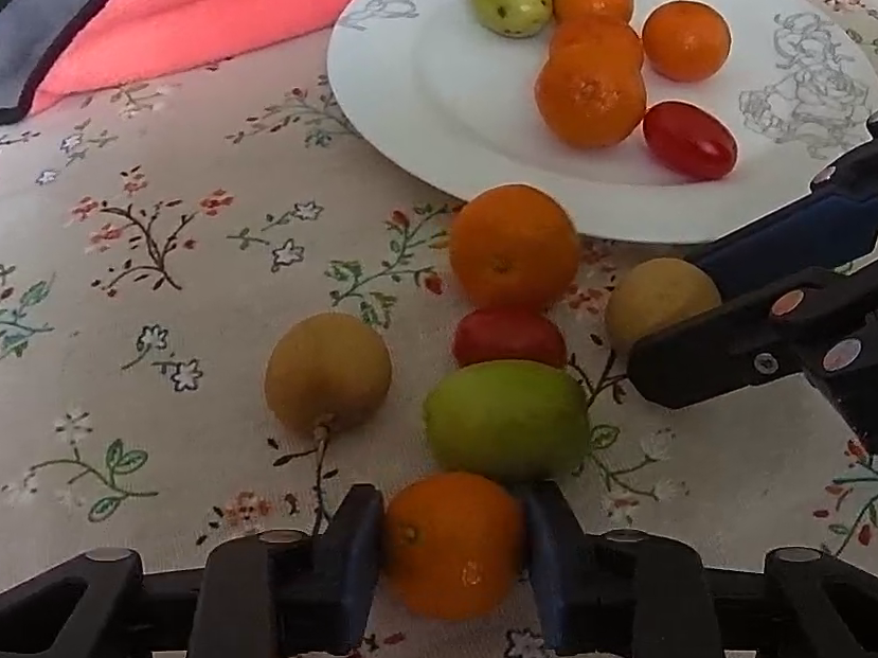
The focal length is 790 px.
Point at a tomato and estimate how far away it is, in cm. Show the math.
Position in the image: (691, 142)
Endpoints: (643, 118), (735, 164)
Apparent size = sqrt((735 - 643)^2 + (164 - 118)^2) = 103 px
Physical size ≈ 3.1 cm
Distance = focal length * physical size / apparent size = 790 * 3.1 / 103 = 23.8 cm
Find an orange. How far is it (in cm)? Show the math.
Position in the image: (449, 530)
Endpoints: (453, 473), (453, 619)
Apparent size = 619 - 473 = 146 px
Physical size ≈ 2.7 cm
Distance = focal length * physical size / apparent size = 790 * 2.7 / 146 = 14.6 cm
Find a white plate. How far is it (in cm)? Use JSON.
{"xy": [444, 94], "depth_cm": 26.4}
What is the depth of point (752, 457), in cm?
18.0
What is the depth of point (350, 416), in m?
0.177
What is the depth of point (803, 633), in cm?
7.5
